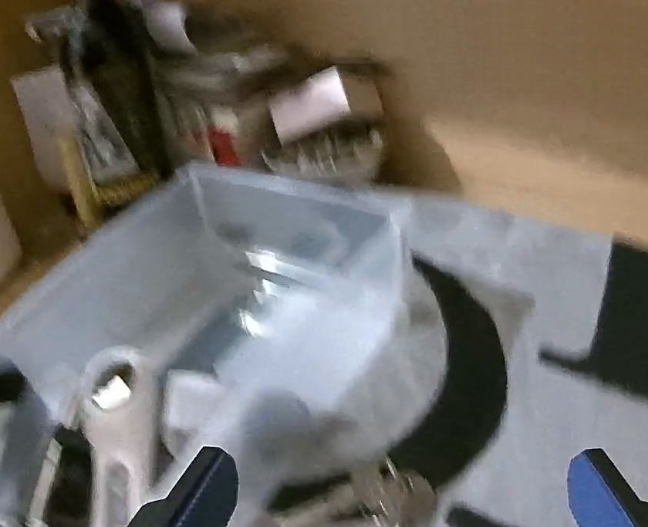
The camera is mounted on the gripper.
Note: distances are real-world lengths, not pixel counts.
The distance separating the point at column 58, row 299 and the point at column 558, row 512 is roughly 11 inches.
The image puts the point at column 558, row 512 at a depth of 7 inches.
The point at column 555, row 281 has a depth from the camera of 12 inches.
The distance from the point at column 197, row 265 to the point at column 61, row 300 is 4 inches.
From where the picture was taken, the point at column 58, row 299 is about 10 inches away.
Comparing the point at column 295, row 107 and the point at column 464, row 409, the smaller distance from the camera belongs to the point at column 464, row 409.
The scene depth at the point at column 197, row 265 is 13 inches.
